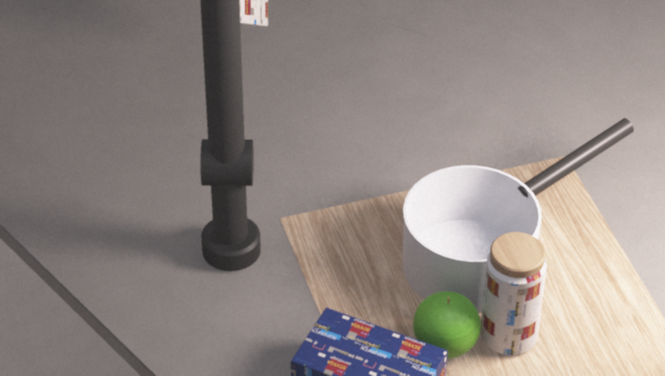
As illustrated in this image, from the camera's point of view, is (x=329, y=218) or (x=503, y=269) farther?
(x=329, y=218)

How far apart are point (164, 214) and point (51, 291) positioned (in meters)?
1.230

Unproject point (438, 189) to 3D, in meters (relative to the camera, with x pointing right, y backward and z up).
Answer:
(0.135, -2.293, -0.002)

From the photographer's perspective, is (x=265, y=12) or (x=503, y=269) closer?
(x=503, y=269)

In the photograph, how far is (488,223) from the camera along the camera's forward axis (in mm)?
2336

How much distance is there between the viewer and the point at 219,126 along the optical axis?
2.127m

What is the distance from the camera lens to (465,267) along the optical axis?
2.168 m

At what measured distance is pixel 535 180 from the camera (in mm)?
2260

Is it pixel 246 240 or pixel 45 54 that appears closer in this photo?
pixel 246 240

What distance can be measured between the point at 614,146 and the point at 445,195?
288mm

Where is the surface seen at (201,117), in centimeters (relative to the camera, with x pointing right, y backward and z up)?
(-18.1, -249.1, 9.7)

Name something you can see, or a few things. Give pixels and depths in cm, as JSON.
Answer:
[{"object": "jar", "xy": [513, 293], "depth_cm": 209.6}]

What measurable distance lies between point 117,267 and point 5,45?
0.489m

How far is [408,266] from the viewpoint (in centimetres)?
224.2

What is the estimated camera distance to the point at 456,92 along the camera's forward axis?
8.309ft

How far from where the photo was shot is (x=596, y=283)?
7.430ft

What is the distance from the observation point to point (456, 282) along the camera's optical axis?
219.0cm

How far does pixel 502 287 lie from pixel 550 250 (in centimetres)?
22.8
